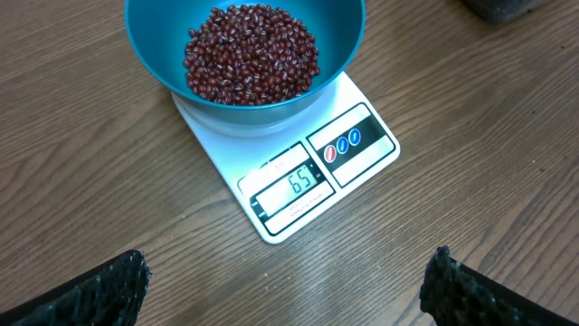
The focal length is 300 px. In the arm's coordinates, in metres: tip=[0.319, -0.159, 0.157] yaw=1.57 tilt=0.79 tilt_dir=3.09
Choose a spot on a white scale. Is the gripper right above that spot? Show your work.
White scale: pixel (292, 163)
Where the gripper would land: (278, 266)
Gap right in the image ≈ 0.010 m
Gap up in the image ≈ 0.085 m
Image right, in the arm's axes = (cos(yaw), sin(yaw)) = (cos(1.57), sin(1.57)) = (0.001, 1.000)
Image up, in the arm's axes = (-sin(yaw), cos(yaw)) = (-1.000, 0.001)
Move = gap right · image right + gap up · image up = 0.010 · (0.001, 1.000) + 0.085 · (-1.000, 0.001) = (-0.085, 0.010) m
Target = tip + move = (0.319, -0.159) + (-0.085, 0.010) = (0.234, -0.149) m
Distance to move = √((-0.085)² + 0.010²) = 0.086 m
Lined up (within 0.02 m)? 0.086 ≥ 0.02, so no
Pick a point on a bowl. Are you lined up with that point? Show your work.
Bowl: pixel (159, 21)
Where the gripper would land: (278, 266)
Gap right in the image ≈ -0.098 m
Gap up in the image ≈ 0.180 m
Image right, in the arm's axes = (cos(yaw), sin(yaw)) = (cos(1.57), sin(1.57)) = (0.001, 1.000)
Image up, in the arm's axes = (-sin(yaw), cos(yaw)) = (-1.000, 0.001)
Move = gap right · image right + gap up · image up = -0.098 · (0.001, 1.000) + 0.180 · (-1.000, 0.001) = (-0.180, -0.098) m
Target = tip + move = (0.319, -0.159) + (-0.180, -0.098) = (0.139, -0.257) m
Distance to move = √((-0.180)² + (-0.098)²) = 0.205 m
Lined up (within 0.02 m)? 0.205 ≥ 0.02, so no
